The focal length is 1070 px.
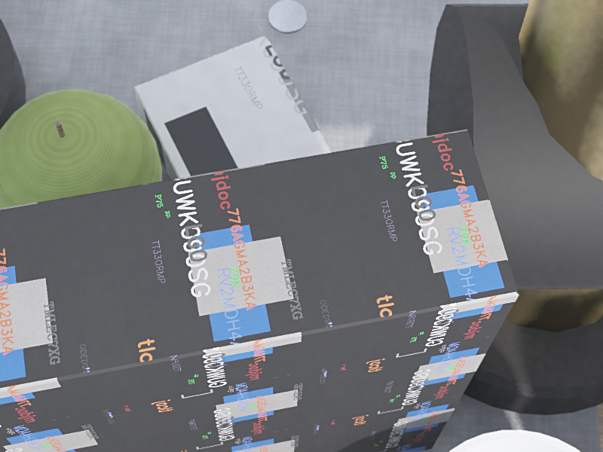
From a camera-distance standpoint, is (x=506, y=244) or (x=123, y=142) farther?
(x=123, y=142)

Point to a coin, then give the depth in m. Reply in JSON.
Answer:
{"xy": [287, 16], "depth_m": 0.587}

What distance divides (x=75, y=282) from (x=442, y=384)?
14.1 cm

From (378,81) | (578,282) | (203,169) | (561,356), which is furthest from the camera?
(378,81)

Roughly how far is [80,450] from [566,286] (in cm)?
18.7

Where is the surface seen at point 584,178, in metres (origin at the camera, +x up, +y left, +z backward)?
(0.016, -0.094, -0.357)

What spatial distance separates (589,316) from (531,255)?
0.110m

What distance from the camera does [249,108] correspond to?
52.9 centimetres

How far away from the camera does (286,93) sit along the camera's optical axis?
0.533 metres

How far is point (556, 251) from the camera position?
0.373m

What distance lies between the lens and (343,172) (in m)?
0.318

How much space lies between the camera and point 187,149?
519 mm

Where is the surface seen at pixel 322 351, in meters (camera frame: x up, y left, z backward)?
(-0.037, -0.006, -0.314)

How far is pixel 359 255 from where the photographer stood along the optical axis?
307 millimetres

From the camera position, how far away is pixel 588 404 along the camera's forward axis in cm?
48.9

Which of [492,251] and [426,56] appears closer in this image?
[492,251]

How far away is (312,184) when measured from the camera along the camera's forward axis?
31.6 cm

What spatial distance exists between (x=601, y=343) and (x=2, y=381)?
0.933 feet
